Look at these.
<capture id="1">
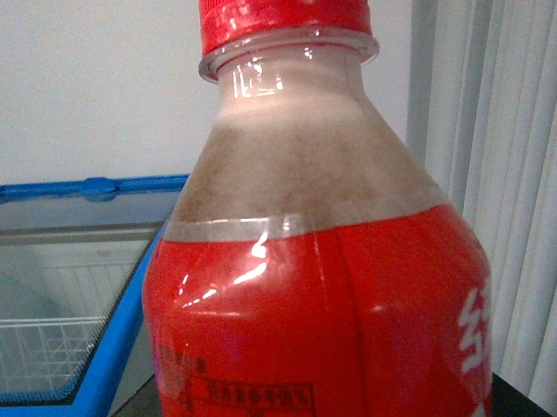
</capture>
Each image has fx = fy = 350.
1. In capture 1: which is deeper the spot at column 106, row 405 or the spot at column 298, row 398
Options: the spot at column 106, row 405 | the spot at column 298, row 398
the spot at column 106, row 405
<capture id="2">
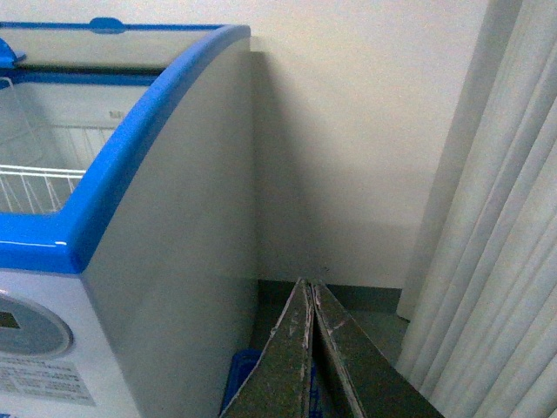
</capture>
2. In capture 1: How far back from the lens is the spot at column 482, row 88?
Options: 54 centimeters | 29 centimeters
54 centimeters
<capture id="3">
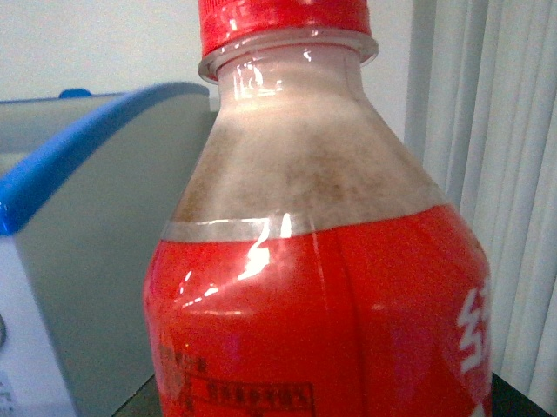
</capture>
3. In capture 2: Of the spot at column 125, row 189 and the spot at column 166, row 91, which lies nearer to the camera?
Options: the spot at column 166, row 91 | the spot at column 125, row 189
the spot at column 125, row 189
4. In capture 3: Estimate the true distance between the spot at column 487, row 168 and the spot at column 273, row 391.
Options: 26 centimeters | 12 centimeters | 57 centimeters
57 centimeters
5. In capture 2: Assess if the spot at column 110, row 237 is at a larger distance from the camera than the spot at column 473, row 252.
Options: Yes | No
No
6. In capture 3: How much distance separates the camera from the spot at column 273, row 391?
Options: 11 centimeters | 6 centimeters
6 centimeters
